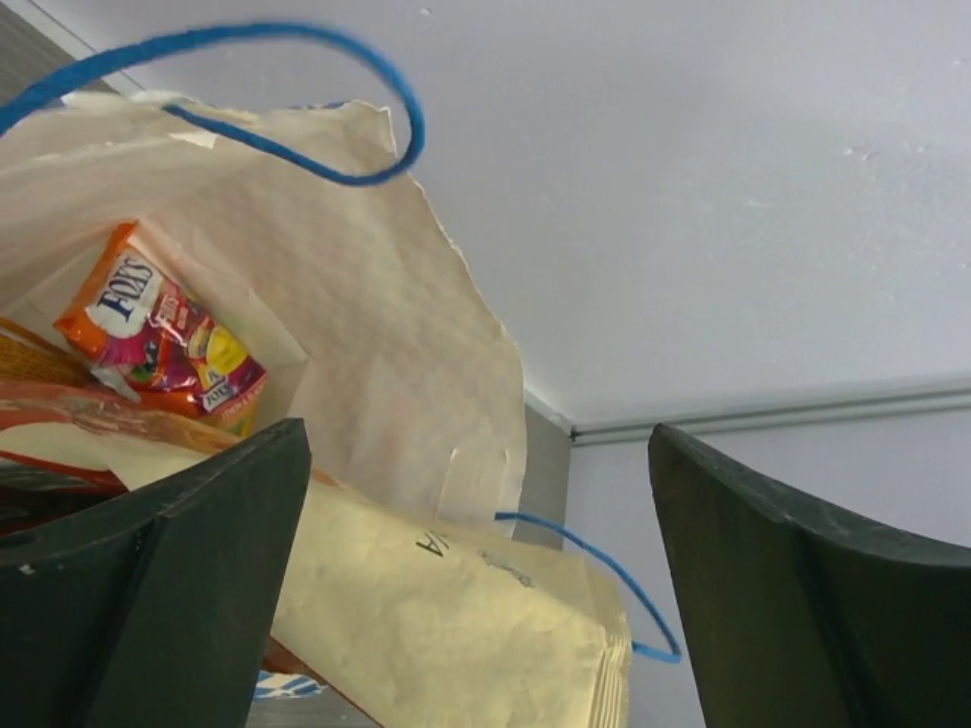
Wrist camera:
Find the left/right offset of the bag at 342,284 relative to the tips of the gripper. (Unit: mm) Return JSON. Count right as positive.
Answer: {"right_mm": -92}
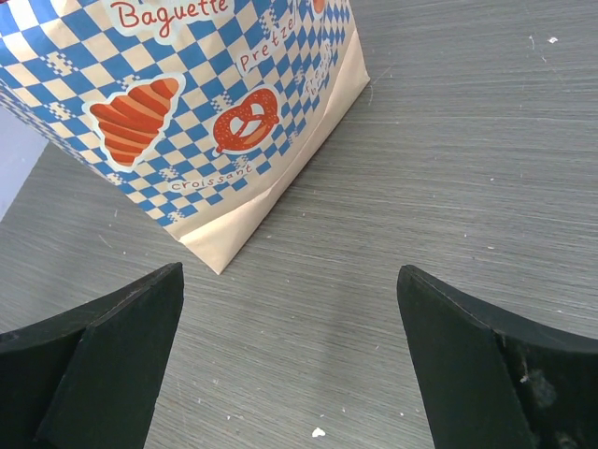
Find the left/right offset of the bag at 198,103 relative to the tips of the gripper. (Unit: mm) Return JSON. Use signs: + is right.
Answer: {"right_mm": -56}
